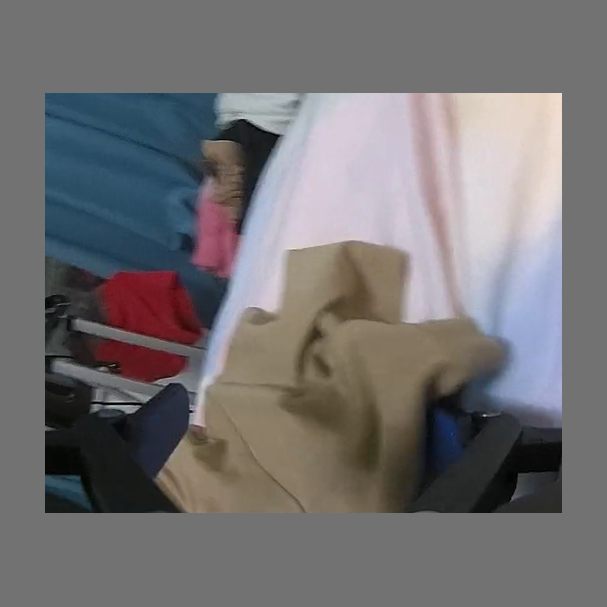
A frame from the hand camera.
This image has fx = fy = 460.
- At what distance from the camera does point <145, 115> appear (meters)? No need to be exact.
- 1.3 m.
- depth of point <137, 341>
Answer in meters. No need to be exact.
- 1.1 m.
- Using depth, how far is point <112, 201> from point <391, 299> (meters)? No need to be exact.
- 1.3 m.
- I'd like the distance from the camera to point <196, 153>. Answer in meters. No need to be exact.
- 1.4 m.
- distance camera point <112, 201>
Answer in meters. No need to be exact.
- 1.3 m.
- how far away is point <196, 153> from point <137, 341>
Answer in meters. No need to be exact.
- 0.6 m.
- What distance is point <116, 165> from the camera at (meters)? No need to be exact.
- 1.3 m.
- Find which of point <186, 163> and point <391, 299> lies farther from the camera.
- Point <186, 163>.
